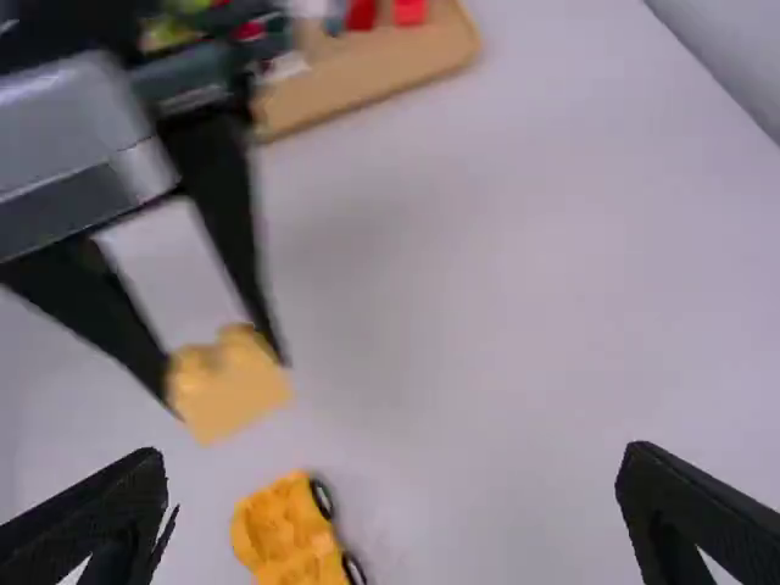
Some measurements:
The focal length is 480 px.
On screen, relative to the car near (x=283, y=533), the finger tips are higher.
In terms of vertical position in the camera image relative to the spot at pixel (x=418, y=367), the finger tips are further down.
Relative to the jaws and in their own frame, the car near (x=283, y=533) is 6.8 cm to the left, 18.6 cm down and 13.0 cm forward.
